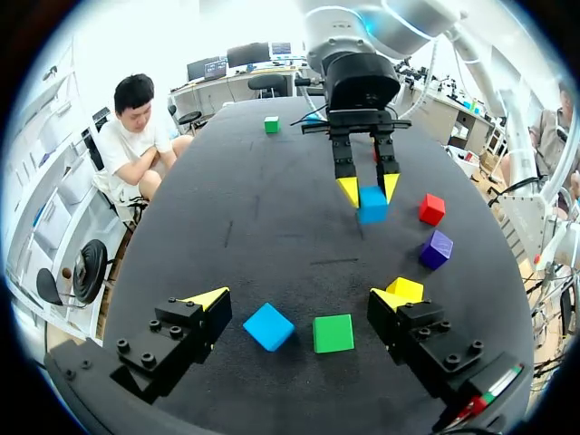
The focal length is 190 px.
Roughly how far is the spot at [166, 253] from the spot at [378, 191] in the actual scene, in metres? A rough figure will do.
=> 0.28
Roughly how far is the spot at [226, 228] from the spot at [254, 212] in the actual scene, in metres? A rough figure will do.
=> 0.04
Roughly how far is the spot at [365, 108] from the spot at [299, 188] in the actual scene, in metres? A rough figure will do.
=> 0.15
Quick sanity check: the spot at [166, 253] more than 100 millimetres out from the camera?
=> yes
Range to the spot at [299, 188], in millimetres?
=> 278
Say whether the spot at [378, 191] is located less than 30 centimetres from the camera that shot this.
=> yes
